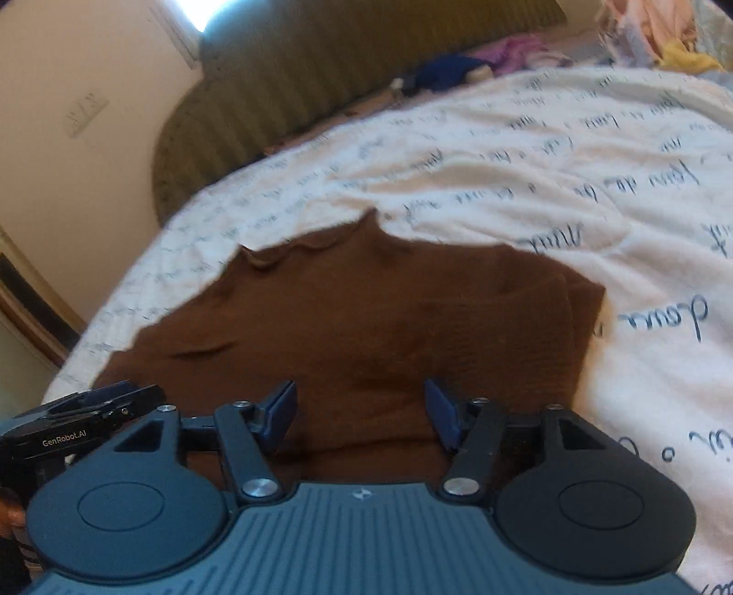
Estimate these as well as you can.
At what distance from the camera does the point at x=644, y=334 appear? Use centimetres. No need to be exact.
About 11 centimetres.
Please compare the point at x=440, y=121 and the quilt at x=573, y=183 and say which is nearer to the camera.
The quilt at x=573, y=183 is in front.
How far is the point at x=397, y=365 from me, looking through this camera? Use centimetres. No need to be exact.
Around 16 centimetres.
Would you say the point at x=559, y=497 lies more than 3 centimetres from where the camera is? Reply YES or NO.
YES
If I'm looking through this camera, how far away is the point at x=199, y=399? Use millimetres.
It's roughly 215 millimetres from the lens.
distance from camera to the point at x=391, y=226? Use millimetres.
Looks like 269 millimetres.
